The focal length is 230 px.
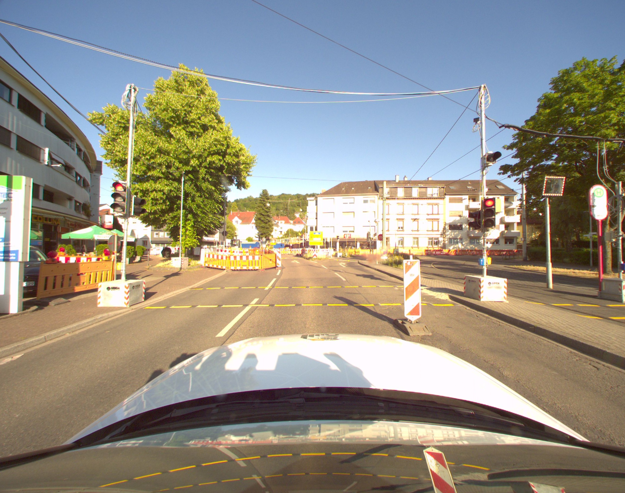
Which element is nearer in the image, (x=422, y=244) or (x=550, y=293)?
(x=550, y=293)

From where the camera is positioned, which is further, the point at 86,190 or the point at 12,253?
the point at 86,190

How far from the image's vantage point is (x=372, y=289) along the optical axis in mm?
8161

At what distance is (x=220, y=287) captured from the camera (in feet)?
30.3

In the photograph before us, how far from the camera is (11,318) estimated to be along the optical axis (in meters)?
4.90

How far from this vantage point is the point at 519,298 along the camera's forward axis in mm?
7136

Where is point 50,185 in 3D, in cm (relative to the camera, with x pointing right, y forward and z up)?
(-2010, 1762, 445)

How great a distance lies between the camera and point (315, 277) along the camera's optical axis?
11515 millimetres

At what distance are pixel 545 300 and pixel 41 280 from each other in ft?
47.1

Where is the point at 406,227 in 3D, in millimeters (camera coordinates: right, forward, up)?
(18156, 47234, 3580)

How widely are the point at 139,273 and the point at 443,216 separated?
49.4 metres

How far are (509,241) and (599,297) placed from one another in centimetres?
4812

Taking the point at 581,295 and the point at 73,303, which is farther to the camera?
the point at 581,295

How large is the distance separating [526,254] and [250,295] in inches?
1203

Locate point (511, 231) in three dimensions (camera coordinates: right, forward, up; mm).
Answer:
(37559, 45100, 2500)

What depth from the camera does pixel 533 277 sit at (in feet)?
41.8

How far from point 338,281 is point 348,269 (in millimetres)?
5787

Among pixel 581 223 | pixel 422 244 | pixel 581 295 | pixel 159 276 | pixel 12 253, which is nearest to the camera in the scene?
pixel 12 253

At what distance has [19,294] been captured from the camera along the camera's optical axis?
527 cm

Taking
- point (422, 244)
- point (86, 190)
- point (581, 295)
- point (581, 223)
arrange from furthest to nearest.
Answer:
point (422, 244) → point (86, 190) → point (581, 223) → point (581, 295)

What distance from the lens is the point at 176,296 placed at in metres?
7.53

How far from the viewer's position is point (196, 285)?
995cm

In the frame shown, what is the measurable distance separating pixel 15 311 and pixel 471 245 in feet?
183
